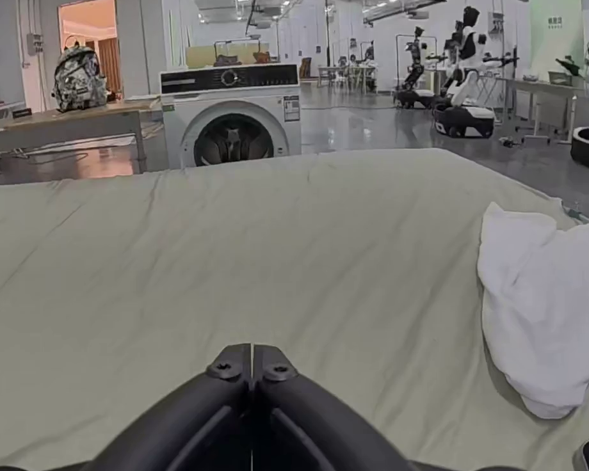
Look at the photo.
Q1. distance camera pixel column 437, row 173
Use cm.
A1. 84.5 cm

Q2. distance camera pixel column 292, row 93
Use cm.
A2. 142.8 cm

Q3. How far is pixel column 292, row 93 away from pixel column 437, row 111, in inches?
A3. 125.7 in

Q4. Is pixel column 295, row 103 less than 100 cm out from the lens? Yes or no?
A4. no

